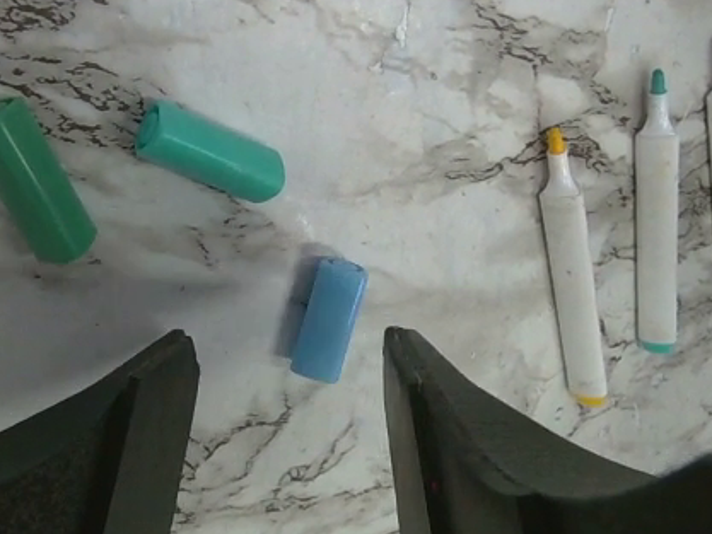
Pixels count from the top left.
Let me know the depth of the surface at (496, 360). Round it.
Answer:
About 23 cm.
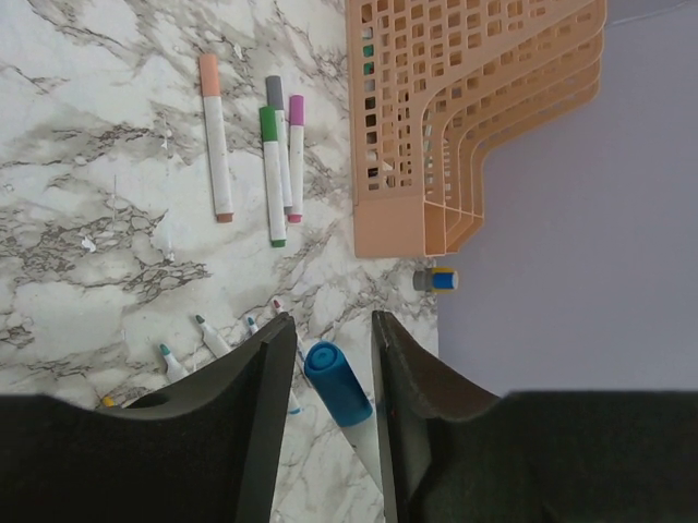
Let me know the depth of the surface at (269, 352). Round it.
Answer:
About 11 cm.
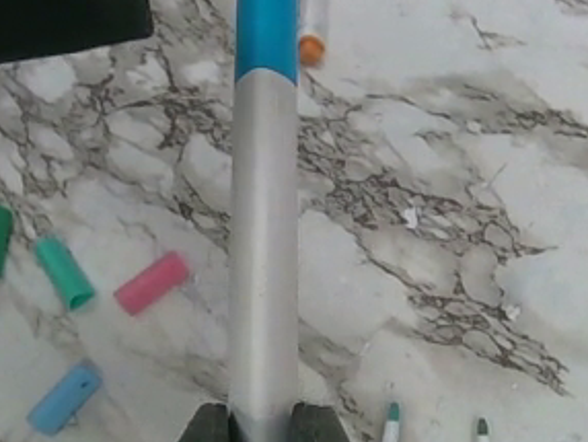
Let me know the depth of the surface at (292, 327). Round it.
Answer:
About 15 cm.
